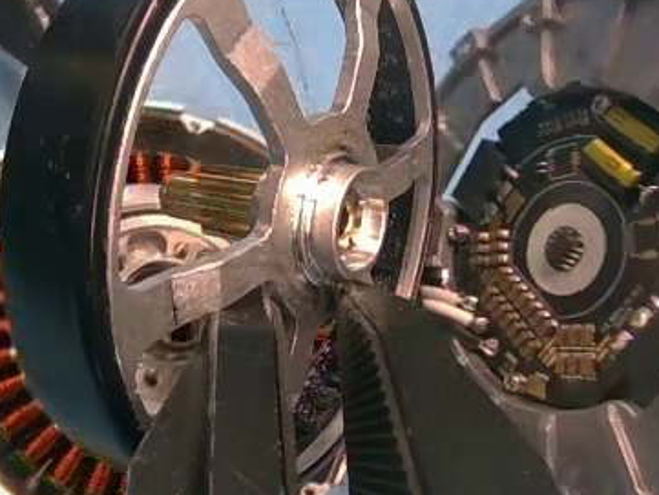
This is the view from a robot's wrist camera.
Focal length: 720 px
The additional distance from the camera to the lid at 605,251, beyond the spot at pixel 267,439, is 5.7 centimeters.
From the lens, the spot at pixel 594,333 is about 12.6 centimeters away.
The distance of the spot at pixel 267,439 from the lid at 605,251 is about 7.9 centimeters.
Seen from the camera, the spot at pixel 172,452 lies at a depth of 6.8 centimeters.
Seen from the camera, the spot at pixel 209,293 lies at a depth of 9.5 centimeters.
